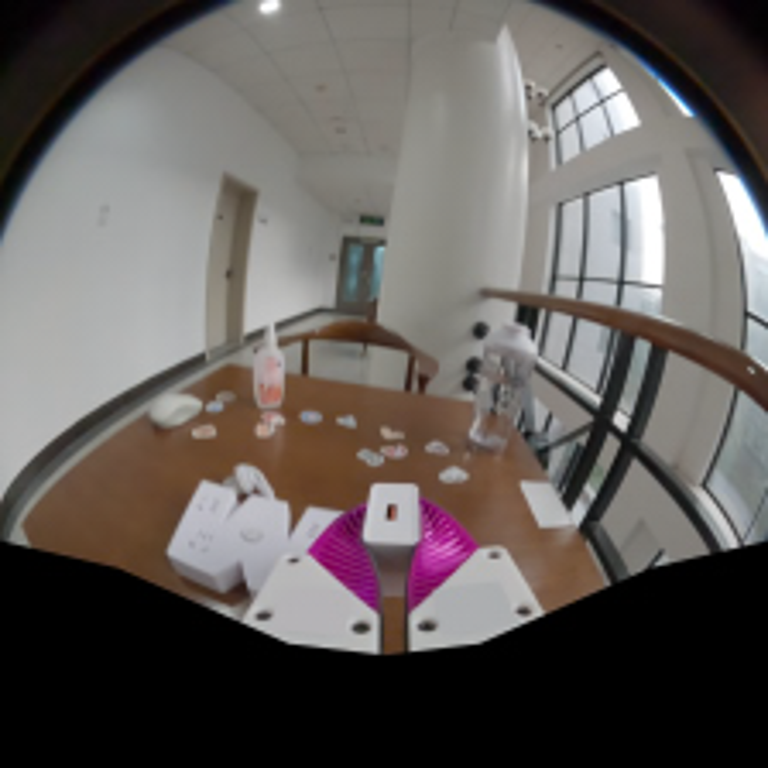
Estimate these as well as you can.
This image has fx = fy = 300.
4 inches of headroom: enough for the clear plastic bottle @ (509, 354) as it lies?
No.
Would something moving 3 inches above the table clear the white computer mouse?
Yes.
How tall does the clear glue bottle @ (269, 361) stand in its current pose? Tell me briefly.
It's 4.6 inches tall.
